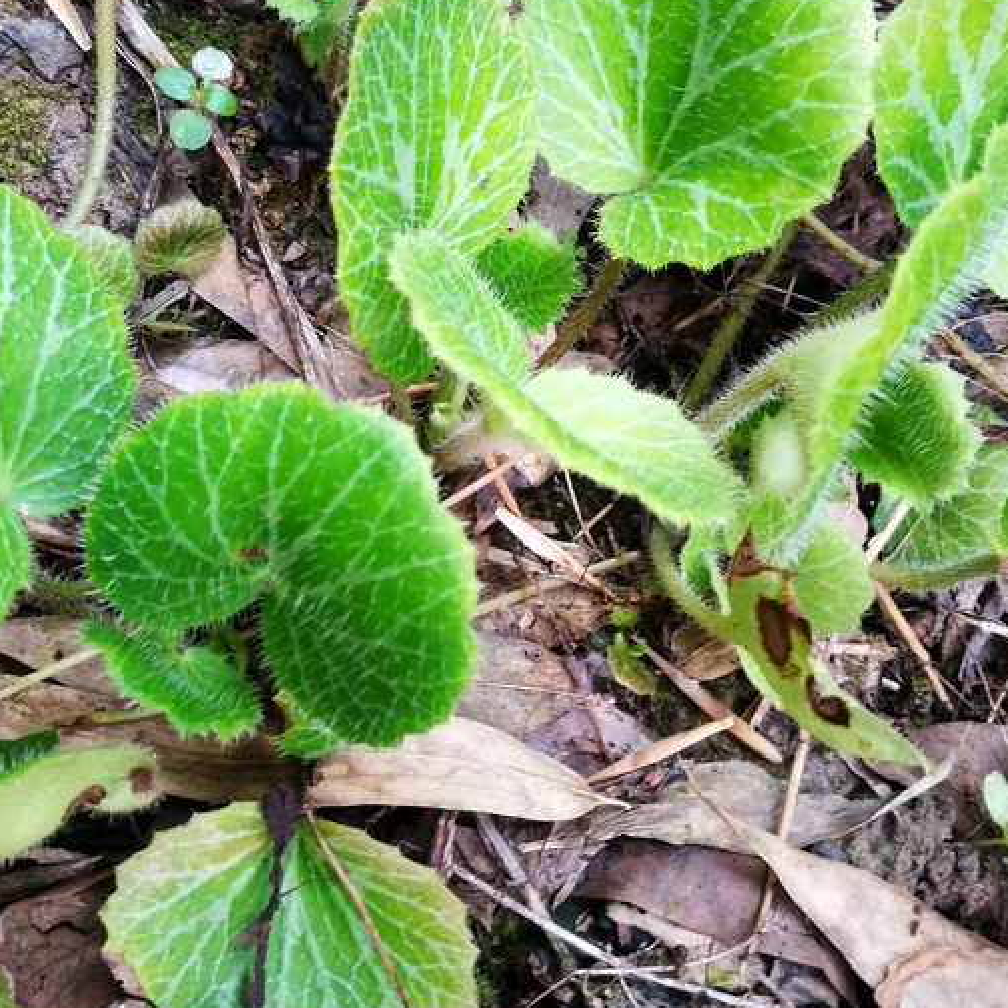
**Question:** What's the camera's distance to the spot at pixel (211, 69)?
**Answer:** ~8 inches

**Question:** how far between the spot at pixel (908, 395) and the curled dry leaf at (459, 776)
**Answer:** ~3 inches

**Question:** Depth of the spot at pixel (908, 395) from the viewer?
**Answer:** ~7 inches

**Question:** Is the curled dry leaf at (459, 776) less than 11 inches from the camera?
**Answer:** Yes

**Question:** What's the z-distance of the spot at pixel (904, 544) from the camera?
**Answer:** ~8 inches

**Question:** How far into the scene is the spot at pixel (970, 99), counting from the camera?
**Answer:** ~7 inches

**Question:** What is the direct line distance between the spot at pixel (211, 69) and the spot at pixel (970, 99)?
**Answer:** ~5 inches

